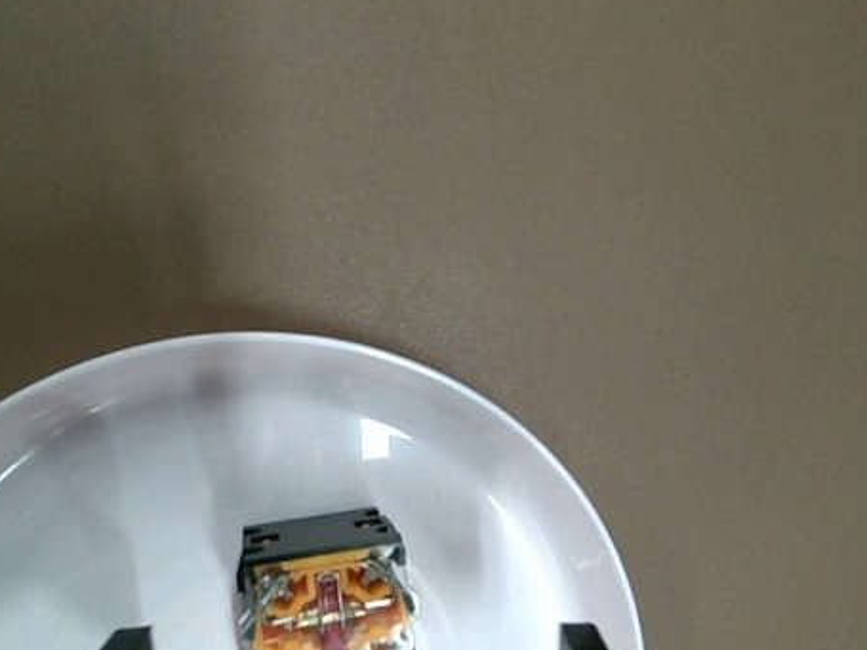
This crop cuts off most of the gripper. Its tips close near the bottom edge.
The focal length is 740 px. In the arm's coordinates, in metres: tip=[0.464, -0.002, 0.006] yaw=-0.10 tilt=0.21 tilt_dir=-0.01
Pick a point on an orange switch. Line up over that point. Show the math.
Orange switch: pixel (328, 616)
Going straight down, the gripper lands at: (356, 644)
Offset right in the picture: about -0.007 m
Offset up in the picture: about 0.013 m
Picture right, in the arm's axes = (cos(yaw), sin(yaw)) = (cos(-0.10), sin(-0.10)) = (0.995, -0.100)
Picture up, in the arm's axes = (-sin(yaw), cos(yaw)) = (0.100, 0.995)
Move = offset right * picture right + offset up * picture up = -0.007 * (0.995, -0.100) + 0.013 * (0.100, 0.995) = (-0.006, 0.014) m
Target = tip + move = (0.464, -0.002) + (-0.006, 0.014) = (0.458, 0.012) m
Length of the move = sqrt((-0.006)^2 + 0.014^2) = 0.015 m
Lined up to begin with (within 0.02 m)? 0.015 < 0.02, so yes
